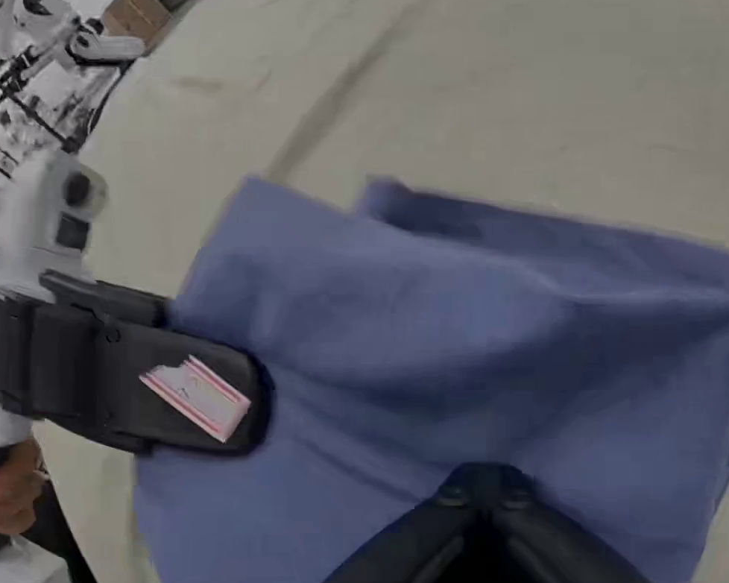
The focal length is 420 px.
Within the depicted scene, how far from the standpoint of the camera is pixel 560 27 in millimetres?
216

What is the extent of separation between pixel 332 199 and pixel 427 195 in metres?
0.069

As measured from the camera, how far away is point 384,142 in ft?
0.811

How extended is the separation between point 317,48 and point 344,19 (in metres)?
0.047

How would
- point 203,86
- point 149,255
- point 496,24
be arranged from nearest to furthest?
point 496,24
point 149,255
point 203,86

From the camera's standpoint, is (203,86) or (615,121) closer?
(615,121)

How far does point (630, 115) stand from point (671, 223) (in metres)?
0.066

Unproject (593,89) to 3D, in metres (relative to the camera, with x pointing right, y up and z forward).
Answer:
(0.113, 0.108, 0.182)

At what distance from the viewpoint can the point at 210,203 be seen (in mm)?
333

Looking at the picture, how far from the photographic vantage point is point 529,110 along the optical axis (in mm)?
198

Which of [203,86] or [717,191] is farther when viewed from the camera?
[203,86]

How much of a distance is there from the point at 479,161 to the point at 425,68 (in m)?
0.106

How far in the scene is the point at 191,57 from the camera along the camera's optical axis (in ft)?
2.183

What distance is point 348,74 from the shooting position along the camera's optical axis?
31.0cm

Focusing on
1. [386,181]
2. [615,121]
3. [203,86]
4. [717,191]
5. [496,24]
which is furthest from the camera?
[203,86]

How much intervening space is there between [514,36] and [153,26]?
7.400 meters

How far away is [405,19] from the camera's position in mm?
313

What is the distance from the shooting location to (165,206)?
1.273 feet

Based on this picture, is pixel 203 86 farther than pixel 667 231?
Yes

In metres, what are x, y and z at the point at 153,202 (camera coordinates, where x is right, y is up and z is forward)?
(-0.226, 0.090, 0.417)

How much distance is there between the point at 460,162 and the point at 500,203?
39mm

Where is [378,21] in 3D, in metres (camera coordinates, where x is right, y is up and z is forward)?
(-0.002, 0.239, 0.335)

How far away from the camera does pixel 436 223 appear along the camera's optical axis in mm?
187
